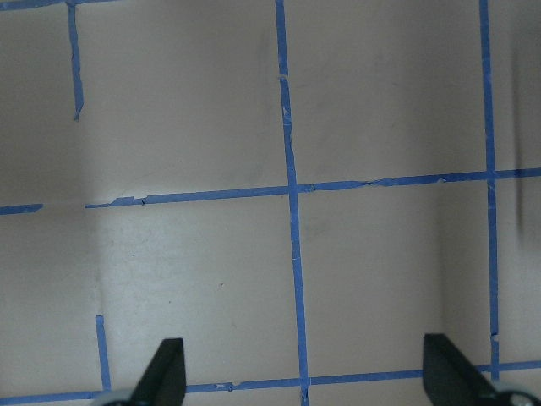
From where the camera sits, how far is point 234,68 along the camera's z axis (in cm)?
46.1

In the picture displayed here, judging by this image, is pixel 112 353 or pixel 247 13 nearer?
pixel 247 13

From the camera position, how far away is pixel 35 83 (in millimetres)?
463

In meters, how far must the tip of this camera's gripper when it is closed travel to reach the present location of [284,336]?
0.341

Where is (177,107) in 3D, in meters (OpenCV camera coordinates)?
(-0.112, -0.113, 0.465)

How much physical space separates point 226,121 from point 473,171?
30.0 cm

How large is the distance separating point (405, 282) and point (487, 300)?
0.103 meters

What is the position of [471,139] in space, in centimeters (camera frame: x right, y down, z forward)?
(23.6, -7.6, 46.6)

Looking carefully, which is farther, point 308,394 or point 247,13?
point 308,394

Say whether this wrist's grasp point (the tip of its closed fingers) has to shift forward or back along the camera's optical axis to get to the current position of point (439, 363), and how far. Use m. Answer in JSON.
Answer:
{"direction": "back", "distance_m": 0.030}

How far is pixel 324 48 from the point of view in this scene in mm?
459

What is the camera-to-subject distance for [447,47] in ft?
1.504

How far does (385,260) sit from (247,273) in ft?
0.554

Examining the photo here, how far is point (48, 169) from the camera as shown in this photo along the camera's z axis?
1.543 feet

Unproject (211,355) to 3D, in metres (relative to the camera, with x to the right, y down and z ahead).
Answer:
(-0.075, 0.189, 0.486)

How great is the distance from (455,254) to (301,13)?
340mm

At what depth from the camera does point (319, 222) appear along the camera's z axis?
1.554 feet

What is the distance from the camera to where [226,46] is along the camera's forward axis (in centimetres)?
46.0

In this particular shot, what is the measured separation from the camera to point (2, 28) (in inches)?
18.06

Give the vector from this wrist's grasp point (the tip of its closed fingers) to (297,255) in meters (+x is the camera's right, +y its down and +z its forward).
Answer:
(0.019, 0.005, 0.317)

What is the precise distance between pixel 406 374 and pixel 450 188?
0.235m

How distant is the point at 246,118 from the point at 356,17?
17.3 centimetres

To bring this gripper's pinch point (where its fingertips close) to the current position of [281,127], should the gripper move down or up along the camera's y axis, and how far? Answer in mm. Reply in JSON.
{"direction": "up", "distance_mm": 147}

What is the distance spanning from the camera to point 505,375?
48.6 centimetres
